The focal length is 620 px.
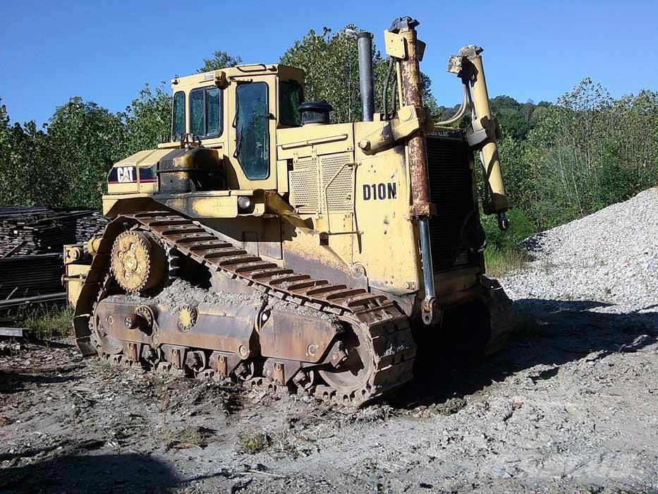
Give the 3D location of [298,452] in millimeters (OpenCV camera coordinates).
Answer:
(-265, 1793, 5434)

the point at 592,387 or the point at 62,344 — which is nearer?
the point at 592,387

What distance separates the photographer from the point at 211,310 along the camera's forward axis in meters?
7.21

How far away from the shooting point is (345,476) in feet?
16.0

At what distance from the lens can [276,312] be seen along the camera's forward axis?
6.61 metres

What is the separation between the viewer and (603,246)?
17.6m

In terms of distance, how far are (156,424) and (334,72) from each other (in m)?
18.5

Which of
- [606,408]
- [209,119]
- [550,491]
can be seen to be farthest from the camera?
[209,119]

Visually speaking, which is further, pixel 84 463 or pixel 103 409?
pixel 103 409

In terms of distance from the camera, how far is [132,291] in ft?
25.9

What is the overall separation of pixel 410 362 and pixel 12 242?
9.41m

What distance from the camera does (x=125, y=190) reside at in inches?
332

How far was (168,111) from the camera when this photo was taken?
80.4 feet

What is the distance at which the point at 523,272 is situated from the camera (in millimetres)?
15562

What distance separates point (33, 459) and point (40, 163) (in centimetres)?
1991

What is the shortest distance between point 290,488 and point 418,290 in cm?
252

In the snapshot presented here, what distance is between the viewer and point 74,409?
21.9ft

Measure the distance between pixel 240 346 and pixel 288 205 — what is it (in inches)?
69.9

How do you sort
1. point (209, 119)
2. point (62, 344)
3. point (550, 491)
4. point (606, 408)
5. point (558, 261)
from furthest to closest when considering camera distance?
1. point (558, 261)
2. point (62, 344)
3. point (209, 119)
4. point (606, 408)
5. point (550, 491)

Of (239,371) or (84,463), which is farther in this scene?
(239,371)

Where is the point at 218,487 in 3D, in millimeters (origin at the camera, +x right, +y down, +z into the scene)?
(-848, 1839, 4770)

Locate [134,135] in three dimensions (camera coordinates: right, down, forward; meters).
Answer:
(-7.66, -4.40, 24.52)

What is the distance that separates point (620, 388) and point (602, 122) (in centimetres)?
2829
